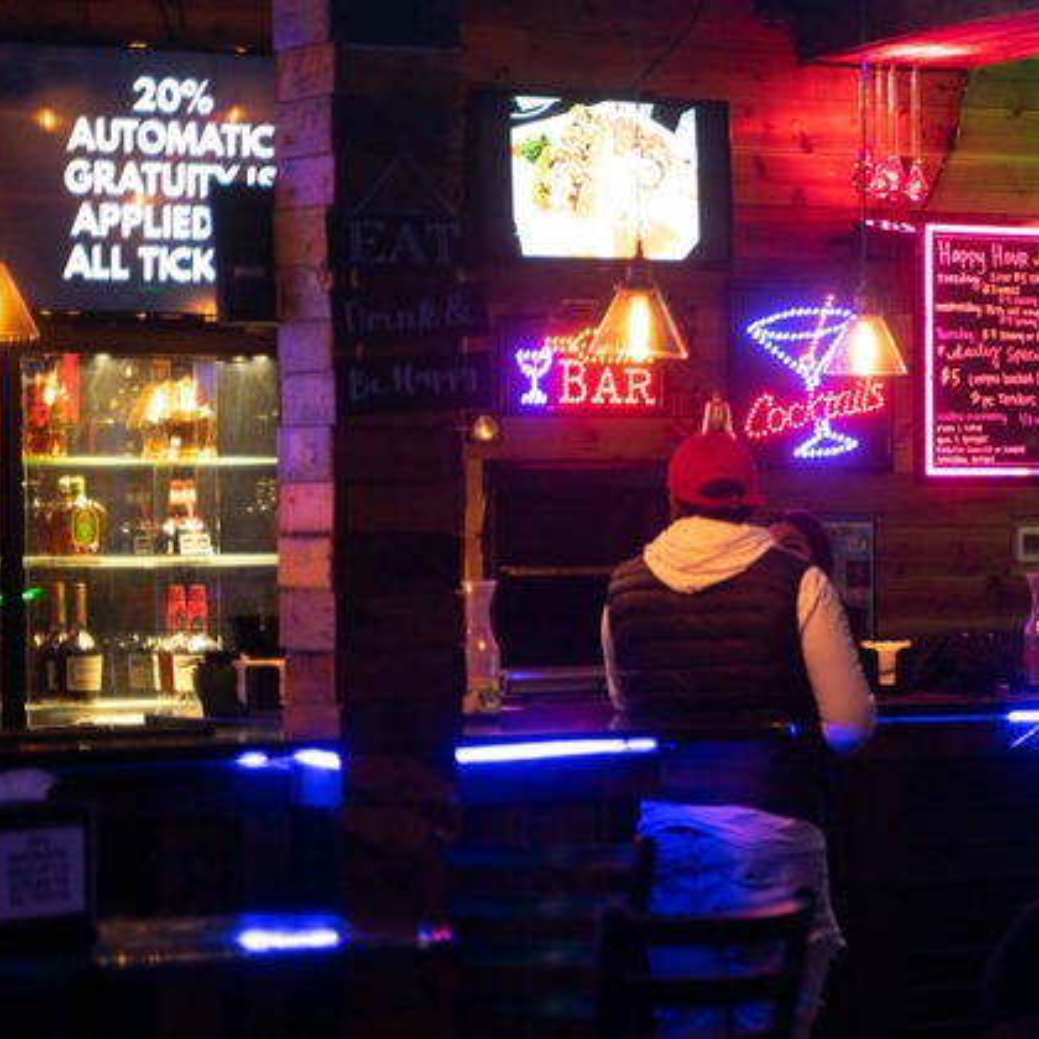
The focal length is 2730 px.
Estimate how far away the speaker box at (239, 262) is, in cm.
557.4
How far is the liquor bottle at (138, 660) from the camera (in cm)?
892.2
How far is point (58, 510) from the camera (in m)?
8.828
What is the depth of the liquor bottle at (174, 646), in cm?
895.3
